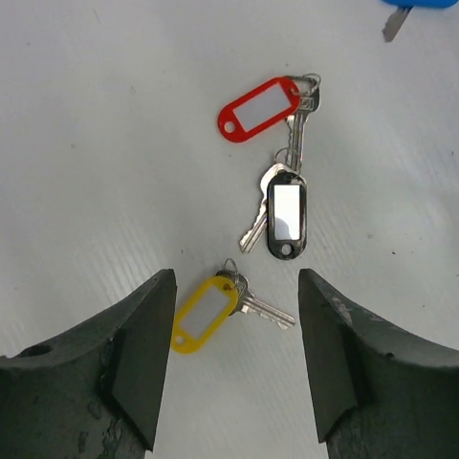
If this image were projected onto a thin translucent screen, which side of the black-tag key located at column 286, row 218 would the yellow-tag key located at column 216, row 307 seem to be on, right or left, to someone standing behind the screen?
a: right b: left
a: right
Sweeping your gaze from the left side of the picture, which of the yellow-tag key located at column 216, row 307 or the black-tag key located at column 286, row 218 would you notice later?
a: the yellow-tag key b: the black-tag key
b: the black-tag key
